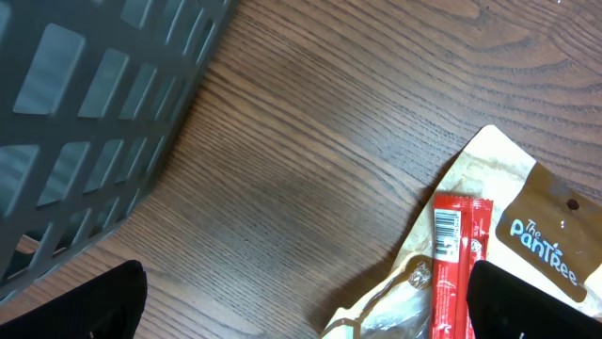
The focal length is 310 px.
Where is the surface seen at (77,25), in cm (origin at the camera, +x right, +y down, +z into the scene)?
(-6.8, -4.4, 9.1)

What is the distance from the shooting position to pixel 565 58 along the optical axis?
0.206 m

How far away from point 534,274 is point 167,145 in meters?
0.263

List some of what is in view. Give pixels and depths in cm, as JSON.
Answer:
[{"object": "pouch", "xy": [536, 217], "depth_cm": 19.9}, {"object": "stick pack", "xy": [458, 259], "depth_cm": 19.3}]

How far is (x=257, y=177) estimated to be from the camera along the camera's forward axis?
9.02 inches

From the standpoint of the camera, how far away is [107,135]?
137mm

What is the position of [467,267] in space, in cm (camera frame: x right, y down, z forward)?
(10.4, 6.2, 19.2)

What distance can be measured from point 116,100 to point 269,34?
125mm

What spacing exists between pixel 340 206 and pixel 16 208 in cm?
17.7

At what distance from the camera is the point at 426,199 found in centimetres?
22.1

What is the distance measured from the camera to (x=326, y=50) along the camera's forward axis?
21.7 cm

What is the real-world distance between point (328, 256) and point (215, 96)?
146 mm

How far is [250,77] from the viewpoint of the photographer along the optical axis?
22.3 centimetres

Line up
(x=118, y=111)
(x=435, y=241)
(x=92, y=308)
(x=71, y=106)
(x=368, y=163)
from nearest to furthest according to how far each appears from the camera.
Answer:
(x=92, y=308)
(x=71, y=106)
(x=118, y=111)
(x=435, y=241)
(x=368, y=163)

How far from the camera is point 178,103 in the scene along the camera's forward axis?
20.3 centimetres

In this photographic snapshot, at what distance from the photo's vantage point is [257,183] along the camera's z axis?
0.229 metres

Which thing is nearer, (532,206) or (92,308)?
(92,308)

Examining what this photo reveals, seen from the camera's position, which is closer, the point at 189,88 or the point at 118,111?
the point at 118,111
